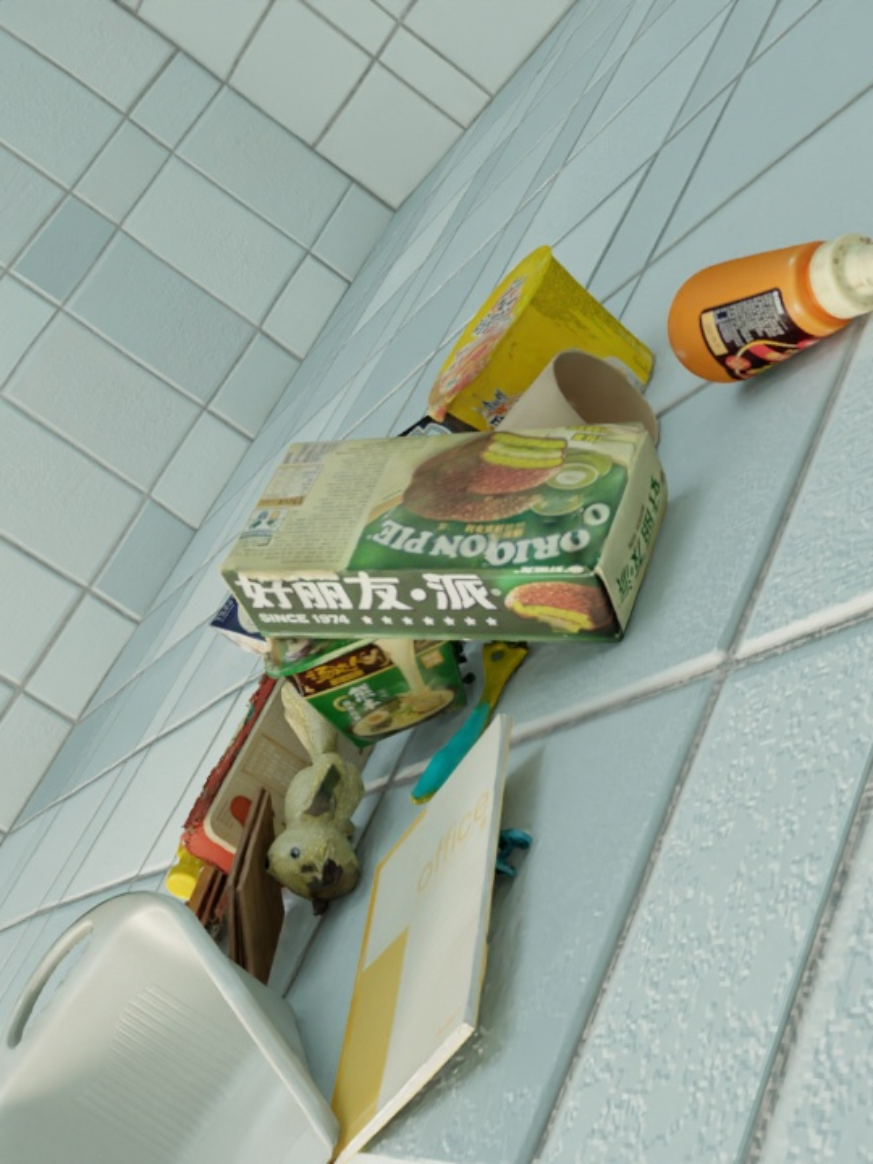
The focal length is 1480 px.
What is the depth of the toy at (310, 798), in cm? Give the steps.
Edges: (281, 684), (322, 912)
Real span ≈ 14.9 cm
Span in pixels = √((322 − 281)² + (912 − 684)²) = 232 px
Depth = focal length × real span ÷ span in pixels = 1480 × 14.9 ÷ 232 = 95.1 cm
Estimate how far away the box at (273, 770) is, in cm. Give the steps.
Edges: (299, 693), (206, 864)
Real span ≈ 13.9 cm
Span in pixels = √((299 − 206)² + (864 − 693)²) = 195 px
Depth = focal length × real span ÷ span in pixels = 1480 × 13.9 ÷ 195 = 105.5 cm
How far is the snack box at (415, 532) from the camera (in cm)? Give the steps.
Edges: (231, 546), (658, 529)
Real span ≈ 24.5 cm
Span in pixels = √((658 − 231)² + (546 − 529)²) = 427 px
Depth = focal length × real span ÷ span in pixels = 1480 × 24.5 ÷ 427 = 84.9 cm
